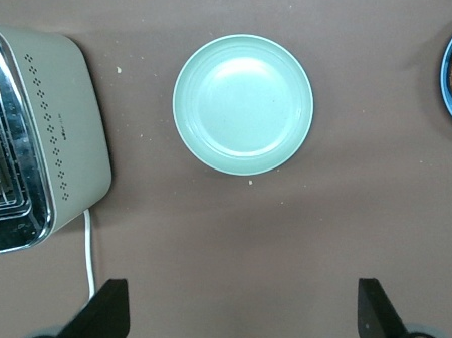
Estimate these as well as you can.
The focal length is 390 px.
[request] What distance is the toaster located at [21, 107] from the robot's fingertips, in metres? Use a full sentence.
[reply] The separation between the fingertips and the toaster located at [21, 107] measures 0.347 m.
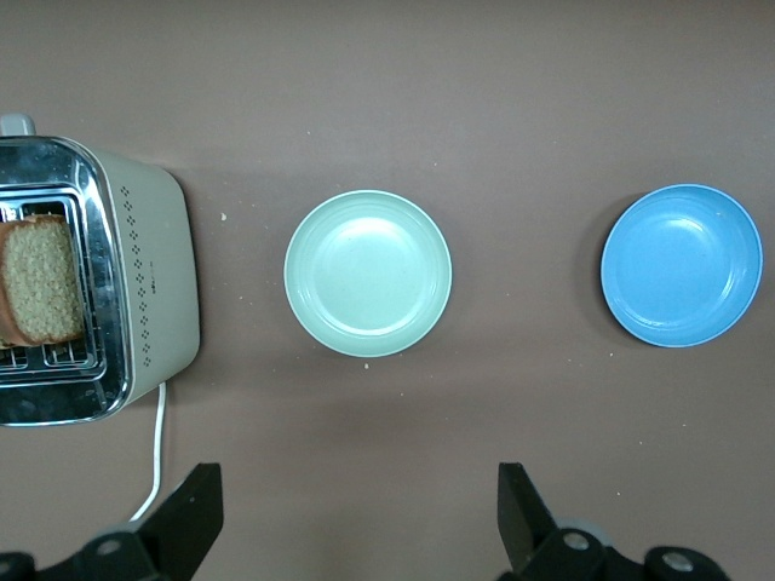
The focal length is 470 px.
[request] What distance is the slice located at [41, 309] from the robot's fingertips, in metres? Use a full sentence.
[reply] The separation between the fingertips and the slice located at [41, 309] measures 0.351 m.
